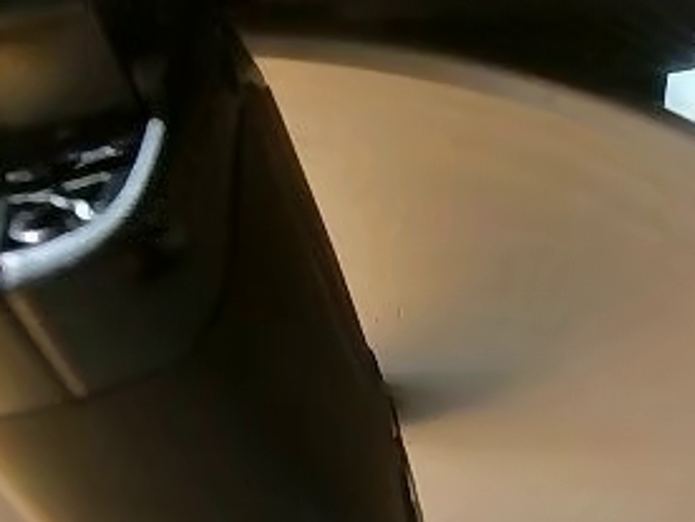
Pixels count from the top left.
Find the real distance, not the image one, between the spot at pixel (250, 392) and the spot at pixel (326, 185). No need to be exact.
0.06 metres
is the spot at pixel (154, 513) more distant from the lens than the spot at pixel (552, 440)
no
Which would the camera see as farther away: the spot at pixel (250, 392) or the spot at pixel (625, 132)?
the spot at pixel (625, 132)
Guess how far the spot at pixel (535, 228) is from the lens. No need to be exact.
0.11 metres
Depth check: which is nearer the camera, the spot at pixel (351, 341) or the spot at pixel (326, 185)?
the spot at pixel (351, 341)
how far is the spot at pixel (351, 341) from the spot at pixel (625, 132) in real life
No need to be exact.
0.04 metres
